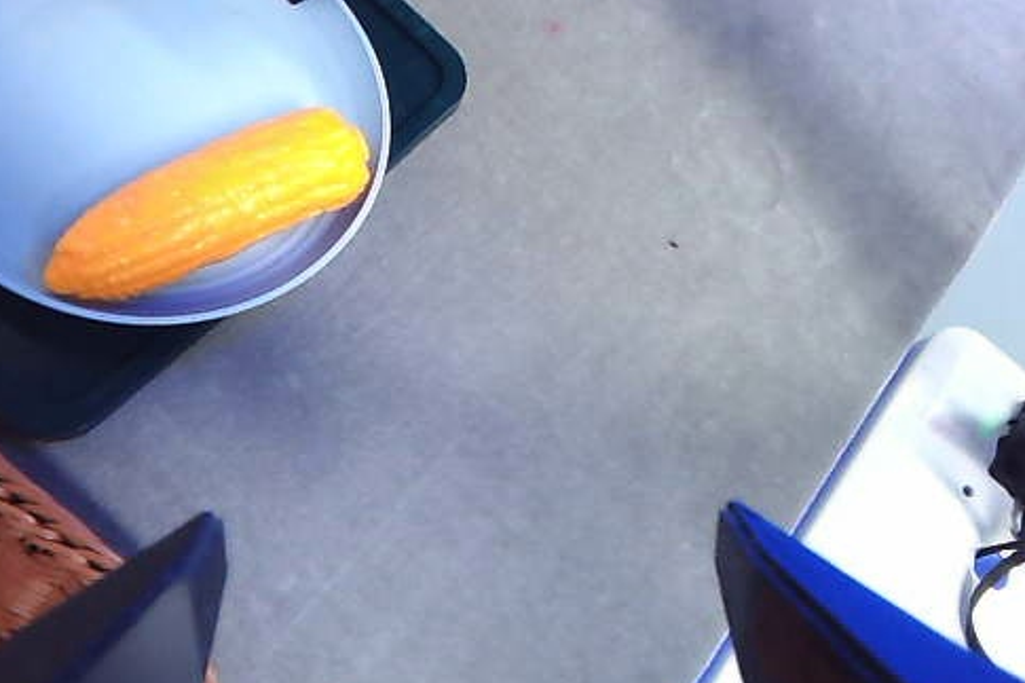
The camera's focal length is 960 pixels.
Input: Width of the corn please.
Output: 1.9 inches
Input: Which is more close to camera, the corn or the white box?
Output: the corn
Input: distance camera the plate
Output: 17.7 inches
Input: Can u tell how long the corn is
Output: 5.7 inches
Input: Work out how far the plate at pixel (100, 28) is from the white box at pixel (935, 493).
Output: 18.2 inches
